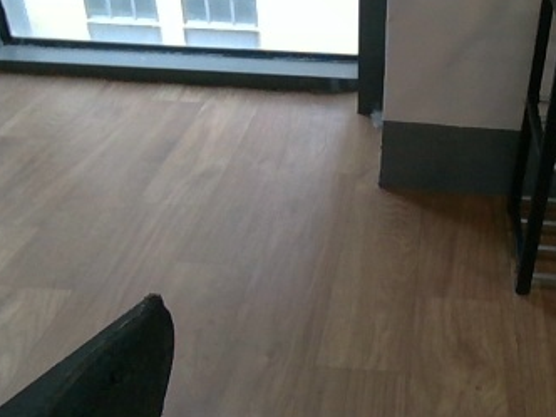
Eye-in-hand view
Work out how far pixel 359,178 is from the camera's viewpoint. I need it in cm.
It's roughly 108 centimeters from the lens.
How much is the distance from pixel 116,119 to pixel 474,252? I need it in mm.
~756 millimeters
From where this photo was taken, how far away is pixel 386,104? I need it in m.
Estimated at 0.96 meters.
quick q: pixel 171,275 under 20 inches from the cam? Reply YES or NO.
NO
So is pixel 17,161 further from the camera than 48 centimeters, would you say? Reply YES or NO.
YES
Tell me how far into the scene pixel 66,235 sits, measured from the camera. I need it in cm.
Its depth is about 101 centimeters.
